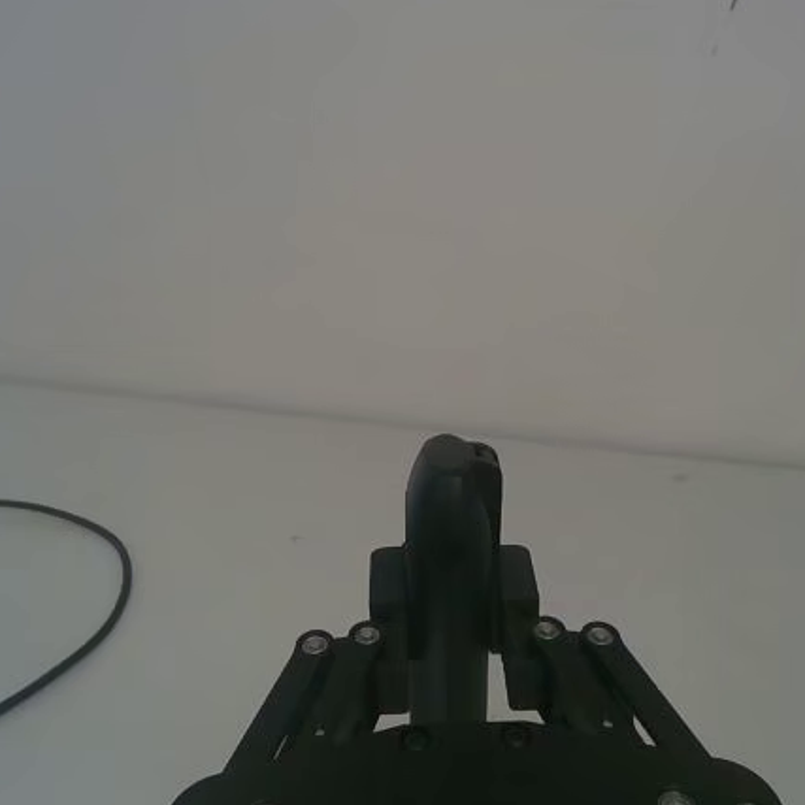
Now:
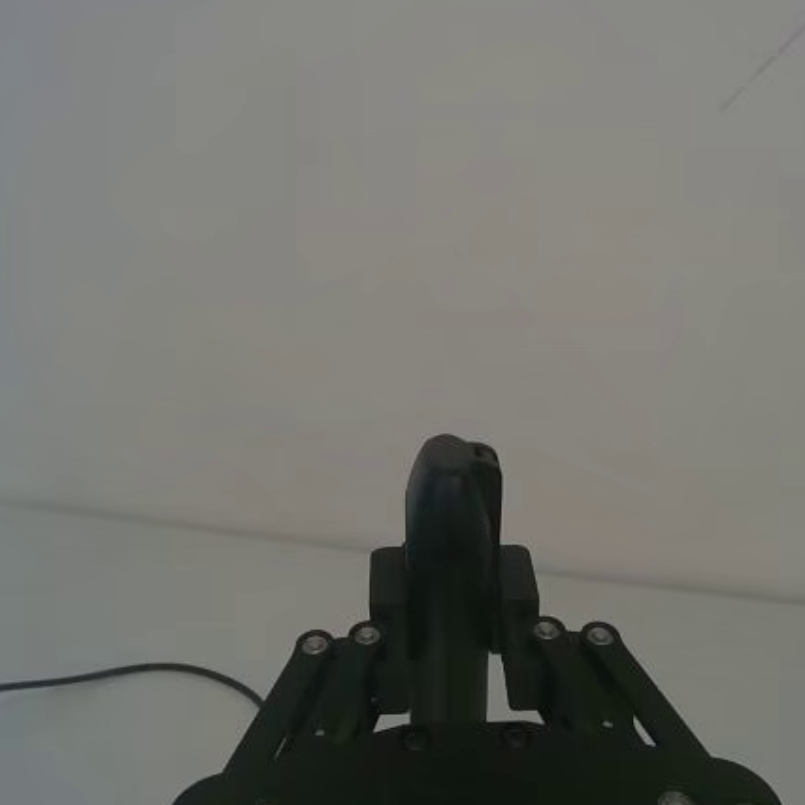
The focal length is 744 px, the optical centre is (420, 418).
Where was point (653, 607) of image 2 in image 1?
[523, 456]
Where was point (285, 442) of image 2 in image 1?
[148, 284]
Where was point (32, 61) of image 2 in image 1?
out of view
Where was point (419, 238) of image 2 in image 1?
[296, 54]
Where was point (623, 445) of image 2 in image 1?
[501, 293]
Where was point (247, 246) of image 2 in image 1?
[102, 52]
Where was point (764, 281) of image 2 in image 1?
[647, 121]
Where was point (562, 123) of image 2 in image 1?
out of view
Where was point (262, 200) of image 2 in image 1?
out of view
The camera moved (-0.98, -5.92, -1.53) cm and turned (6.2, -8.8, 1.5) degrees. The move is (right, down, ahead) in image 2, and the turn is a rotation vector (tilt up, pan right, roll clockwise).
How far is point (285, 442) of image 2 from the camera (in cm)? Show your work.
In image 1: (148, 284)
Lens distortion: small
Without the rotation = (148, 284) rotated by (-6.2, 8.8, -1.5) degrees = (272, 375)
Disparity in y = 375 - 442 = -67 px
Pixels from centre = 375 - 418 = -43 px
Depth = (focal length · move down - pixels from centre · move ahead) / disparity = (744 · (-5.92) - (-43) · (-1.53)) / (-67) = (-4404.48 - 65.79) / (-67) = -4470.27 / (-67) = 66.7 cm
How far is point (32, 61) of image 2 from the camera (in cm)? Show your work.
In image 1: out of view, so can't triangulate
Depth ≈ 59.4 cm
